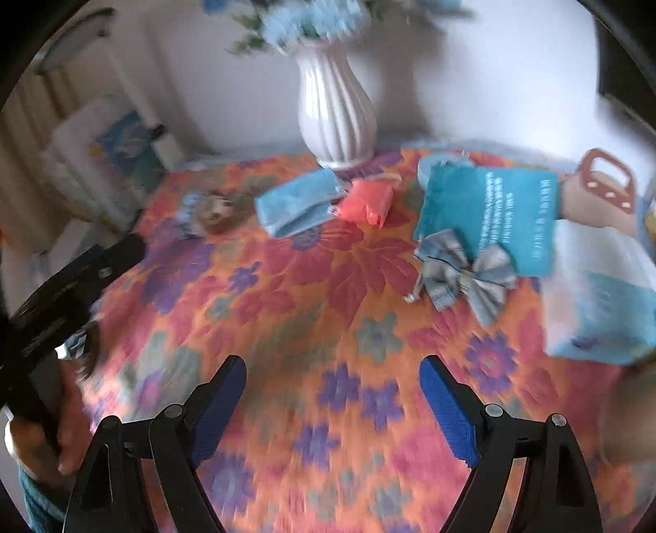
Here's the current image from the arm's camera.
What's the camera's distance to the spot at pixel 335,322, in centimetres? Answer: It's roughly 17.5cm from the lens.
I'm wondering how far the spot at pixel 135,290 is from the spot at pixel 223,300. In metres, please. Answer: Best guess: 0.157m.
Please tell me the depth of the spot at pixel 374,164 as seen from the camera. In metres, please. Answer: I'd say 0.275m.
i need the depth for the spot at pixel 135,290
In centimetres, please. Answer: 24.9cm, roughly.
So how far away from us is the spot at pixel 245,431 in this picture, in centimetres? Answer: Looks like 14.3cm.
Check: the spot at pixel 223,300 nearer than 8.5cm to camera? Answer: Nope
